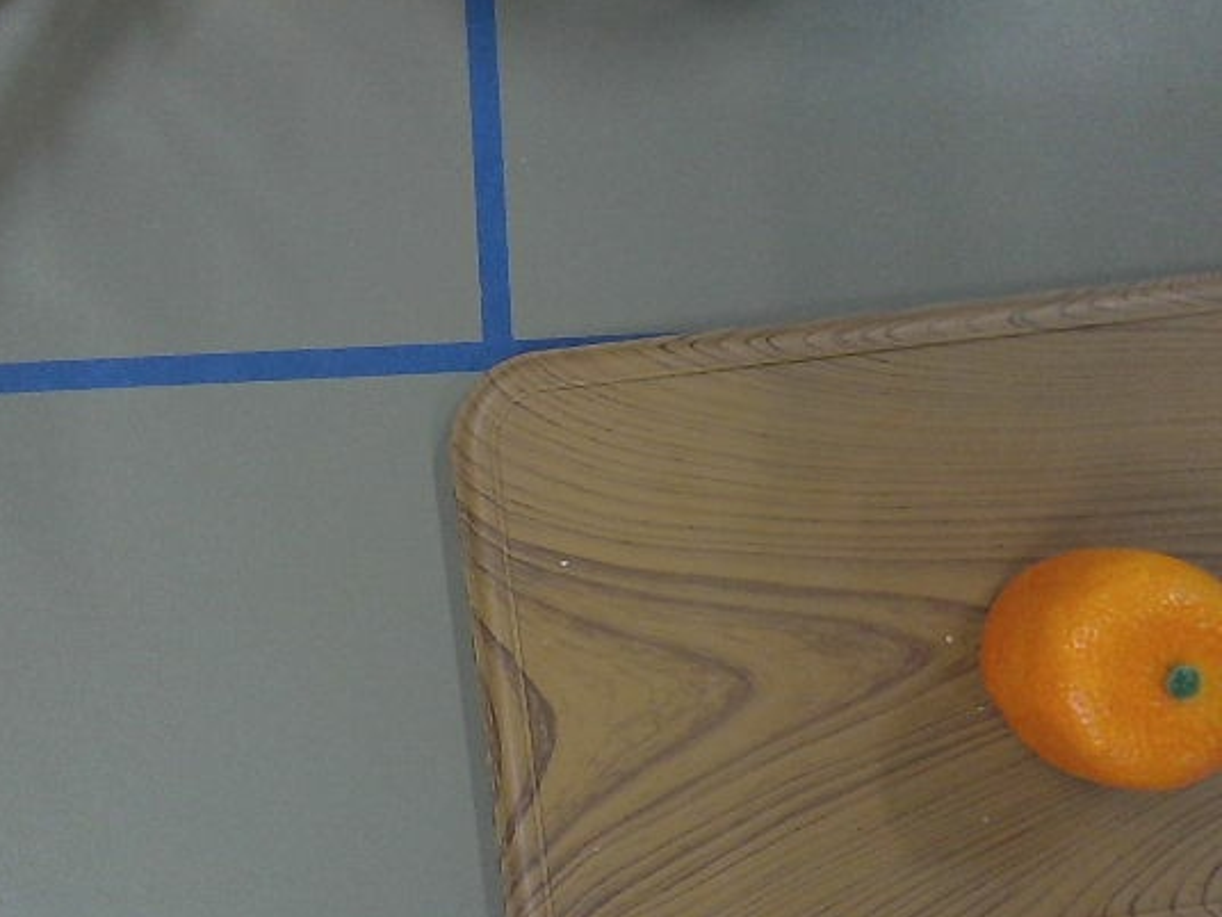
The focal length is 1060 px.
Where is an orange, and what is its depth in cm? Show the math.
Position in the image: (1109, 664)
Endpoints: (1100, 548), (1100, 785)
Span in the image = 785 - 548 = 237 px
Real span: about 6.9 cm
Depth = focal length * real span / span in the image = 1060 * 6.9 / 237 = 30.9 cm
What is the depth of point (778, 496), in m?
0.345
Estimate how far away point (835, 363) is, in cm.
34.7
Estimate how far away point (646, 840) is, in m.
0.339
